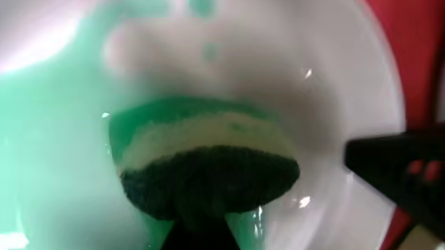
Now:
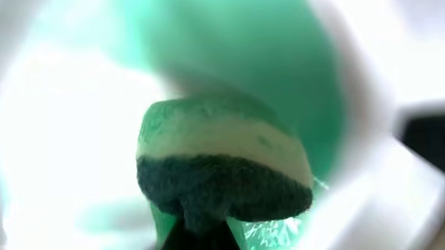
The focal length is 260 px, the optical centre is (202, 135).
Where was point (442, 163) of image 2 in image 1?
moved
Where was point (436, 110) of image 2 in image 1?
moved
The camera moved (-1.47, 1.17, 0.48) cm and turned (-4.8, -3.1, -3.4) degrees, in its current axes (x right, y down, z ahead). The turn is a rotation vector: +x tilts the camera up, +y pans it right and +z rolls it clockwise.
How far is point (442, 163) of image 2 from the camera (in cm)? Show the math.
Same point in image 1: it moved, so can't triangulate
Depth: about 10.5 cm
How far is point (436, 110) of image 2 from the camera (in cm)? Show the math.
Same point in image 1: it moved, so can't triangulate
Depth: about 10.6 cm
